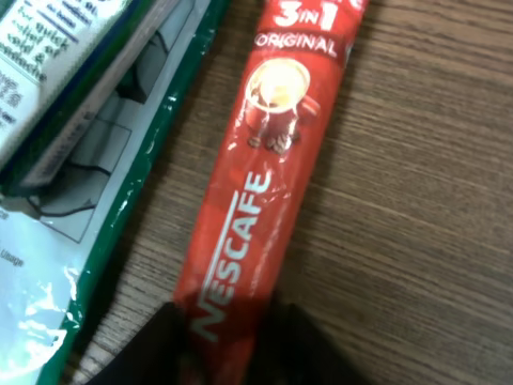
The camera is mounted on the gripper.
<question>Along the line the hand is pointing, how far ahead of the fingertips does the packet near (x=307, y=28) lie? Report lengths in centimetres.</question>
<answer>3.2</answer>
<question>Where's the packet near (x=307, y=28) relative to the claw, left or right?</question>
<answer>right</answer>
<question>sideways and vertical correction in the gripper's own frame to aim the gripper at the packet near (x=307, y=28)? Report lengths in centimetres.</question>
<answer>right by 2.1; up by 7.3</answer>
